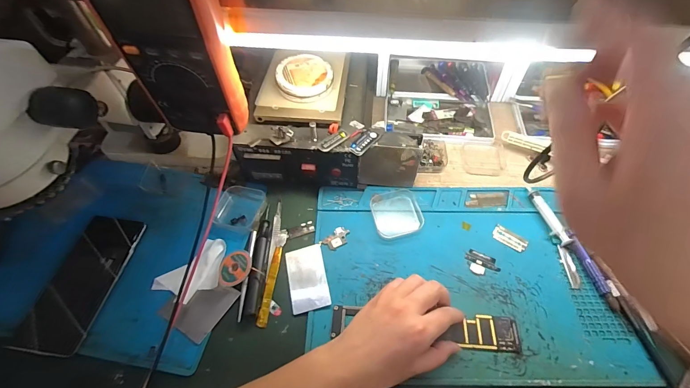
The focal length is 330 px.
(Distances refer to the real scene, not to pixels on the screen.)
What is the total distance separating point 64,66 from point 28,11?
0.322m

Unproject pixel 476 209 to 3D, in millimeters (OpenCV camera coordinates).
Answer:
(182, 22, 450)

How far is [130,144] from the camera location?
19.38 inches

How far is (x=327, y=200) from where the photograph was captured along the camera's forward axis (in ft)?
1.512

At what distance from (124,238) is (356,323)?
1.001 ft

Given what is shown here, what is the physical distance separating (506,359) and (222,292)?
321mm

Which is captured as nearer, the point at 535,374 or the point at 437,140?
the point at 535,374

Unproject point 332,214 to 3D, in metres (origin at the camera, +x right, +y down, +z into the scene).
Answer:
(-0.016, 0.027, 0.450)

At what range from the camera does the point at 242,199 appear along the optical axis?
18.32 inches

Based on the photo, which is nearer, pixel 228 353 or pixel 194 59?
pixel 194 59

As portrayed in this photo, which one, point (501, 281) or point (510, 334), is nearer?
point (510, 334)

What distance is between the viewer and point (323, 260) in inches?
16.32

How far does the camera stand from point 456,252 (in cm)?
41.6

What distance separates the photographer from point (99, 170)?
47.4 cm

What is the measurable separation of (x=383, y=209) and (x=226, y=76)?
25.1 centimetres

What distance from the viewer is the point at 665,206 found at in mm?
141

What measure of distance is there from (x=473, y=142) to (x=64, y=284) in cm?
56.7

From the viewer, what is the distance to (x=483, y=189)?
1.526ft

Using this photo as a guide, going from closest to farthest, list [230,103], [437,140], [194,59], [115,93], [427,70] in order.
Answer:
[194,59]
[230,103]
[115,93]
[437,140]
[427,70]

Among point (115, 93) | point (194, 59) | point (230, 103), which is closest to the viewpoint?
point (194, 59)

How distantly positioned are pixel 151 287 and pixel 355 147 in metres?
0.294

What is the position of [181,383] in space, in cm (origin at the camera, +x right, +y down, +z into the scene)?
(-16.7, 19.4, 34.4)

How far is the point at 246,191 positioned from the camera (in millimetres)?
470
